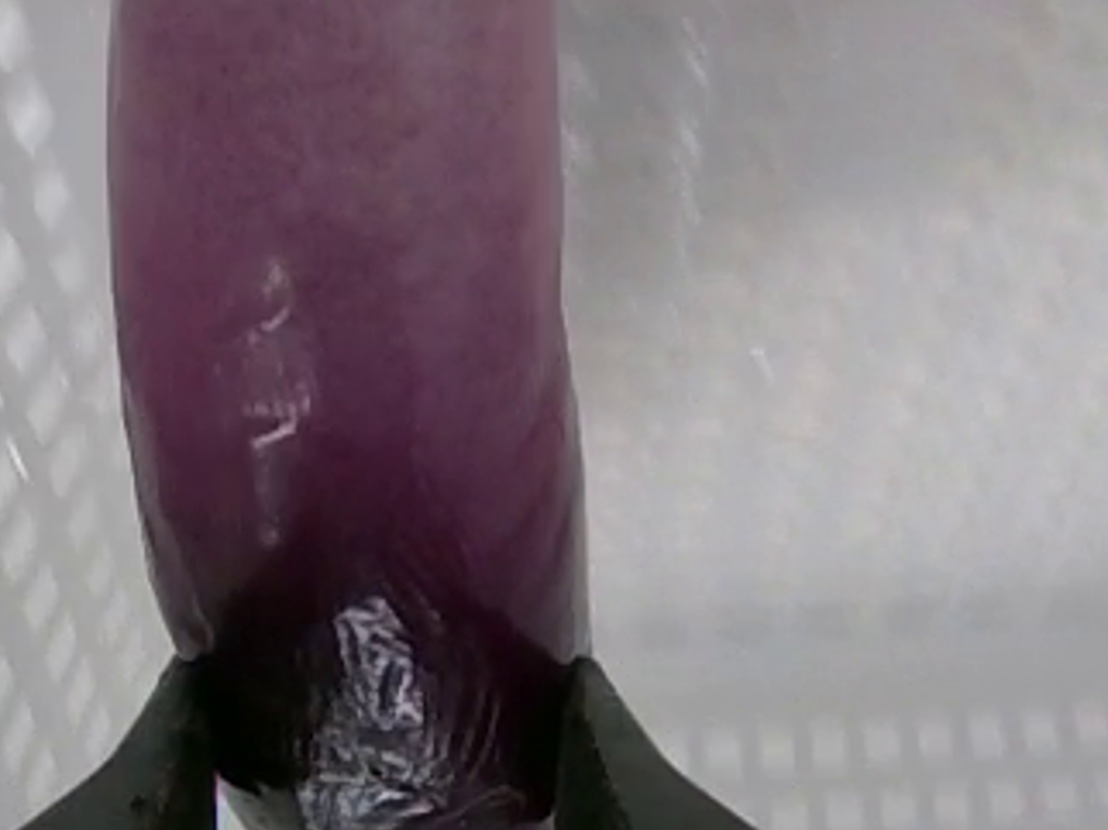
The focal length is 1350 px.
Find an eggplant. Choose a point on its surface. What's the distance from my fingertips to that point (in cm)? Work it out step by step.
Where the fingertips would meet: pixel (393, 663), depth ~ 14.9 cm
Eggplant: pixel (332, 67), depth ~ 10.3 cm
Ahead = object depth - fingertip depth = 10.3 - 14.9 = -4.6 cm
Right of the fingertips ~ -0.4 cm
Down from the fingertips ~ -5.1 cm
Distance = sqrt(ahead**2 + right**2 + down**2) = sqrt((-4.6)**2 + (-0.4)**2 + (-5.1)**2) = 6.9 cm
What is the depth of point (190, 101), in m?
0.107
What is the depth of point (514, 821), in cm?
13.6
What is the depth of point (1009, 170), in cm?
18.4
